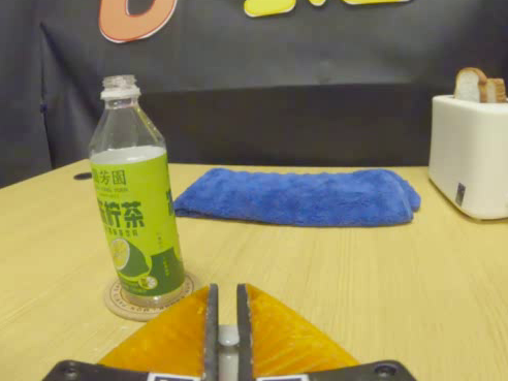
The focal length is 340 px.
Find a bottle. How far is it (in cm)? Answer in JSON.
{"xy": [126, 152], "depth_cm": 23.0}
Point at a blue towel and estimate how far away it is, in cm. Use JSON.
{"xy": [355, 198], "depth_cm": 48.4}
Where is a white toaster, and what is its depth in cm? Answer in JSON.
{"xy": [488, 134], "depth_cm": 33.6}
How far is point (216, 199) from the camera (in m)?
0.555
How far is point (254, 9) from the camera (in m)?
0.689
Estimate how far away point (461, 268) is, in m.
0.271
